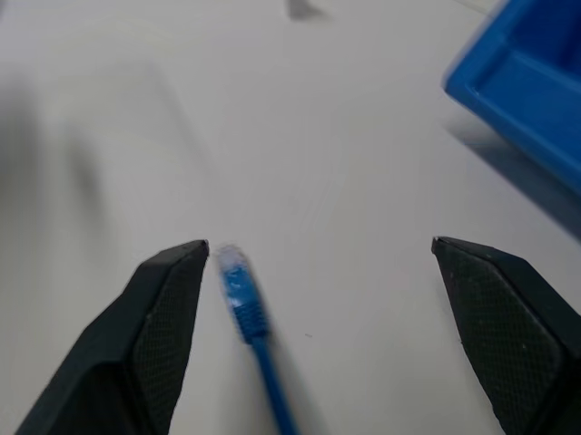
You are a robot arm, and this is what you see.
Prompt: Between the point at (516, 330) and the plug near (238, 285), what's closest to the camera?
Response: The point at (516, 330).

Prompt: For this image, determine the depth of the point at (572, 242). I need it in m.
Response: 0.16m.

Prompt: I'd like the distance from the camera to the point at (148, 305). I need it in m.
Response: 0.07m.

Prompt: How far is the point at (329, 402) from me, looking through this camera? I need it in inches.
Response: 5in.

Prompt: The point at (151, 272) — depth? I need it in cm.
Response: 7cm.

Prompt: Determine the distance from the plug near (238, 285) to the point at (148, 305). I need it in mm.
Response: 84mm.

